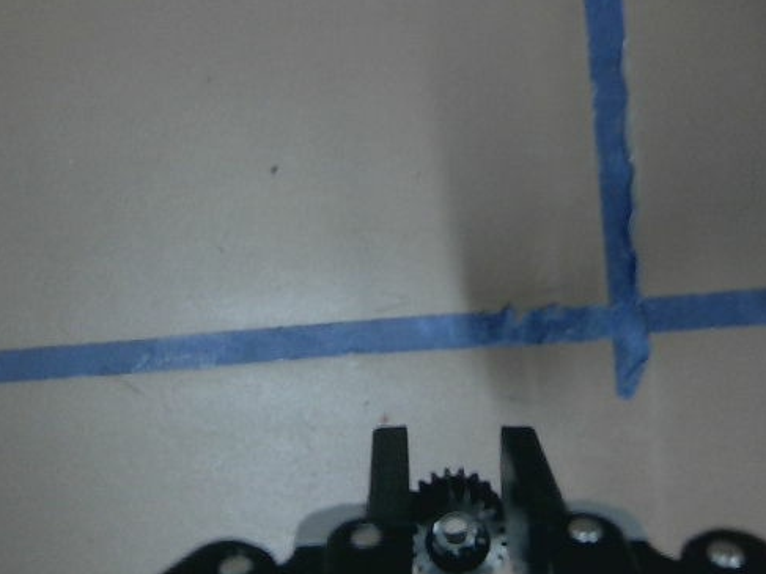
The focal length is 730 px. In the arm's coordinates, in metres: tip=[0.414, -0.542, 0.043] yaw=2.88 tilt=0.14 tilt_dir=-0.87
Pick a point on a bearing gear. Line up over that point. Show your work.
Bearing gear: pixel (461, 546)
Spot straight below the gripper: (453, 472)
Gap right in the picture ≈ 0.002 m
Gap up in the picture ≈ -0.009 m
Picture right, in the arm's axes = (cos(yaw), sin(yaw)) = (cos(2.88), sin(2.88)) = (-0.966, 0.259)
Picture up, in the arm's axes = (-sin(yaw), cos(yaw)) = (-0.259, -0.966)
Move = gap right * picture right + gap up * picture up = 0.002 * (-0.966, 0.259) + (-0.009) * (-0.259, -0.966) = (0.000, 0.009) m
Goal = tip + move = (0.414, -0.542) + (0.000, 0.009) = (0.414, -0.533) m
Distance to move = sqrt(0.000^2 + 0.009^2) = 0.009 m
Already lined up (within 0.02 m)? 0.009 < 0.02, so yes
